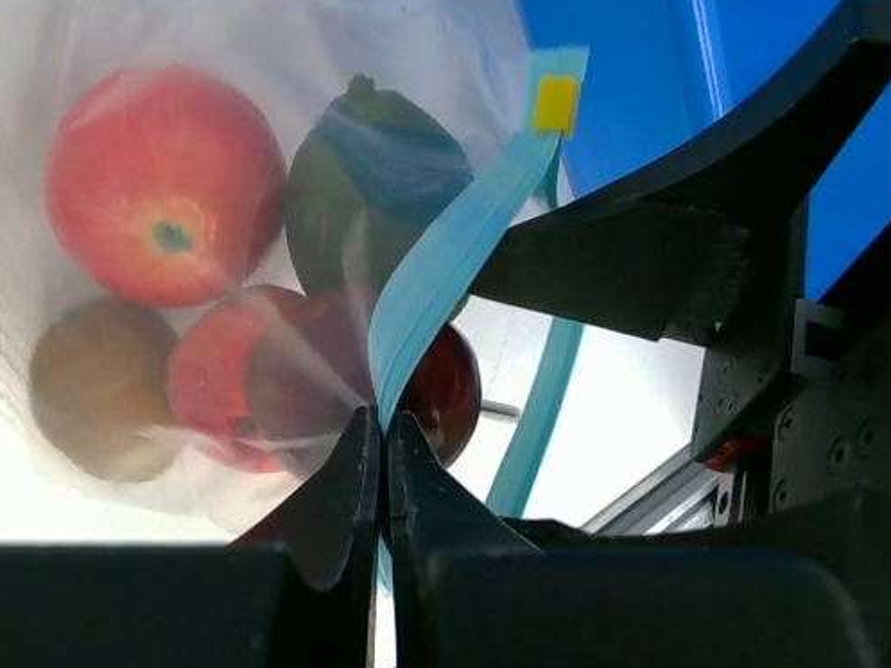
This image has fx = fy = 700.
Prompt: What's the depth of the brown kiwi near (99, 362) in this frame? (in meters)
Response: 0.28 m.

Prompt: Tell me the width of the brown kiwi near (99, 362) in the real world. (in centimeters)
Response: I'd put it at 5 cm.

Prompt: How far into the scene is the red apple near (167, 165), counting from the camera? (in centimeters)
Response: Roughly 23 cm from the viewpoint.

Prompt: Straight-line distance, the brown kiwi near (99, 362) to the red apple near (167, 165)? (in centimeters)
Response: Looks like 9 cm.

